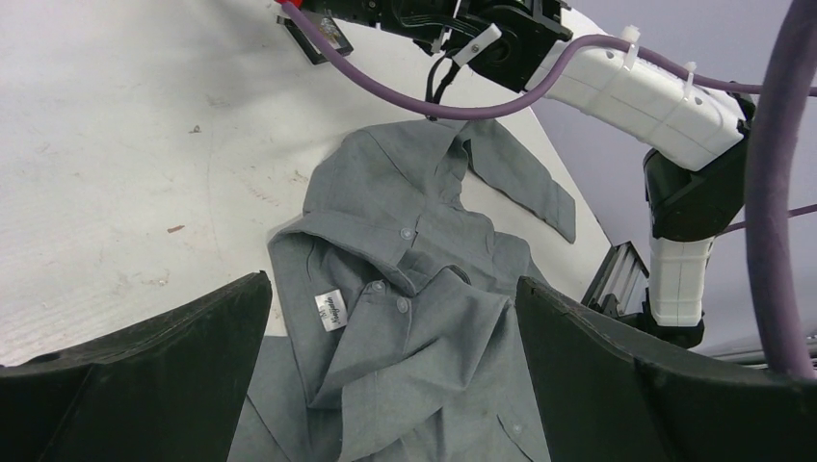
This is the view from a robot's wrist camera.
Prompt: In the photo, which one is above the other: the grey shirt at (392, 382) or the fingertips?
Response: the fingertips

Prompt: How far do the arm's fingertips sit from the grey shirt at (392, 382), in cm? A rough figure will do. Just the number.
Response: 16

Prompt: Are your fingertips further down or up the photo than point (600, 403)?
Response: up

